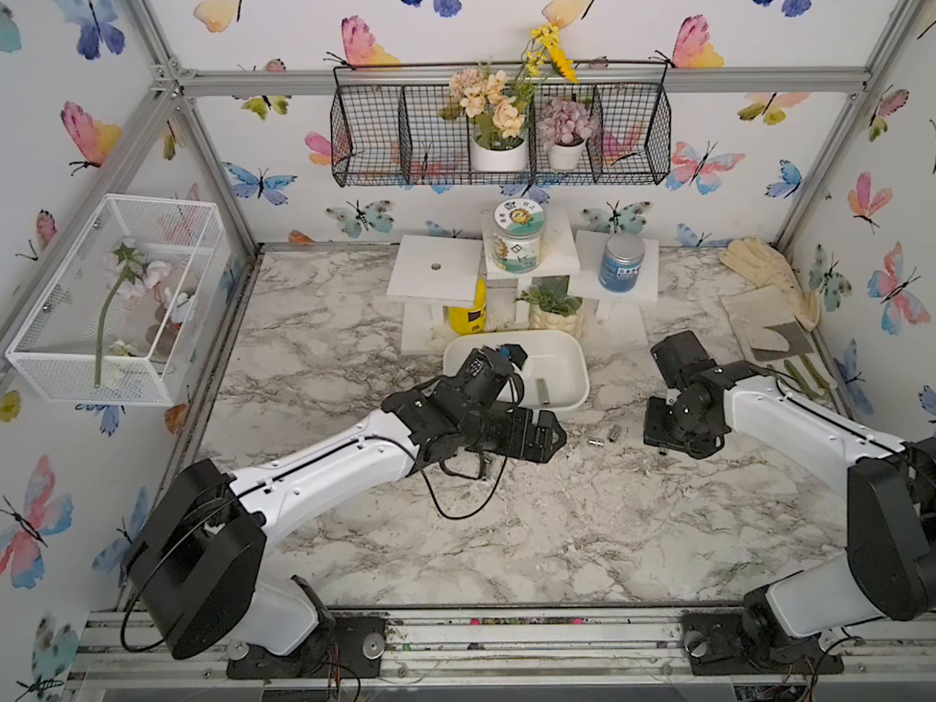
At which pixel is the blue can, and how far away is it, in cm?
(623, 254), 89.9 cm
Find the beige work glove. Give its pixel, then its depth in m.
(758, 259), 1.205 m
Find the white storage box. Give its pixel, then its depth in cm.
(556, 369), 104.4 cm
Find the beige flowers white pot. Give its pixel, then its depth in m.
(496, 142), 0.951 m
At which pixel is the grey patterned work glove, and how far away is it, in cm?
(764, 320), 110.7 cm
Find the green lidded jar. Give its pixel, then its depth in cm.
(518, 223), 83.1 cm
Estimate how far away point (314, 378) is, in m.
1.030
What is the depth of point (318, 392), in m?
1.010
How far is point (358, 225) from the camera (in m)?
1.235
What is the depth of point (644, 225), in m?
1.234
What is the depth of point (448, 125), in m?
1.002
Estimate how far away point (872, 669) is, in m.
0.743
